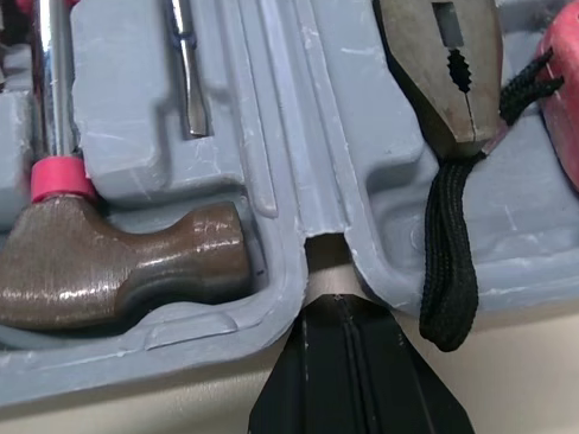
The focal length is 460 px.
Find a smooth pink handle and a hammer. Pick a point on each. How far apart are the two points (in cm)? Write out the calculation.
Smooth pink handle: pixel (55, 176), depth ~ 9.3 cm
Hammer: pixel (68, 270), depth ~ 8.7 cm
Difference in the image plane ~ 2.0 cm
Depth difference = 9.3 - 8.7 = 0.6 cm
Total distance = sqrt(difference in the image plane**2 + depth difference**2) = sqrt(2.0**2 + 0.6**2) = 2.1 cm
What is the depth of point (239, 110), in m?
0.095
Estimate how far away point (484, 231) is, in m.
0.101
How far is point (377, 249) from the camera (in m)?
0.087
